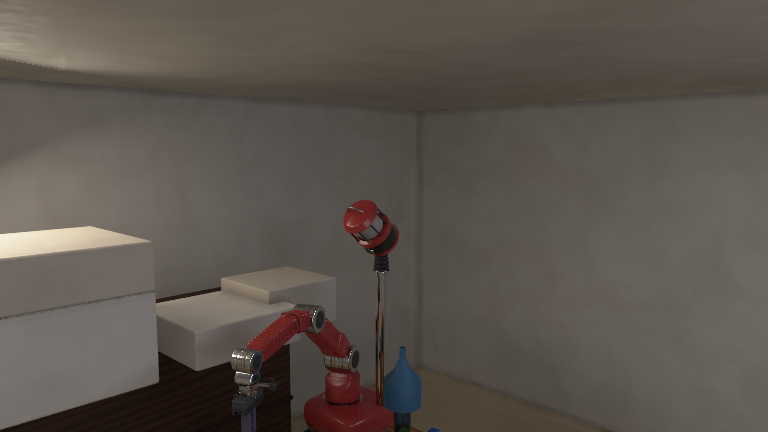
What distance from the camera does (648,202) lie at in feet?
12.02

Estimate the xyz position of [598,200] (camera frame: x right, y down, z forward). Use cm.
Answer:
(144.6, -10.4, 388.6)

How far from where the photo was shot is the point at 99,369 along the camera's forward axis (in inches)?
75.63

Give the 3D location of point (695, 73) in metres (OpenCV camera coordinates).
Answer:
(1.356, -0.620, 2.511)

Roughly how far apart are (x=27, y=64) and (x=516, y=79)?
6.839 feet

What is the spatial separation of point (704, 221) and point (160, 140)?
3.23m

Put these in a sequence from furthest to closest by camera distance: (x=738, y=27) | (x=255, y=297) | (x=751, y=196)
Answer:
(x=751, y=196) → (x=255, y=297) → (x=738, y=27)

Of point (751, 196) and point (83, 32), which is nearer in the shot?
point (83, 32)

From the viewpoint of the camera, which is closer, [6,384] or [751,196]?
[6,384]

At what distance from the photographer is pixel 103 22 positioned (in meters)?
1.52

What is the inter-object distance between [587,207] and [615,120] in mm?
605

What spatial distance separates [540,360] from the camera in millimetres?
4290

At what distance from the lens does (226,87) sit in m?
3.10

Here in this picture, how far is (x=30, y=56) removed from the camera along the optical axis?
6.806ft

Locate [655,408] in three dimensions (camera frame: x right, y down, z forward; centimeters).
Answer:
(176.0, 124.8, 373.9)

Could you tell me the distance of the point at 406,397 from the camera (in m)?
2.08

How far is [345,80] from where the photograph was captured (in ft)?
9.13

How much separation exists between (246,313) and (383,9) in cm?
148.1

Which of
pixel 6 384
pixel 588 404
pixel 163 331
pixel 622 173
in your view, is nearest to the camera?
pixel 6 384

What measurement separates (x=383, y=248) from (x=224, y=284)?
0.91 meters

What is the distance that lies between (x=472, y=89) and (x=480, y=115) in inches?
51.81

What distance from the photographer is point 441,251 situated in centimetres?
485.4
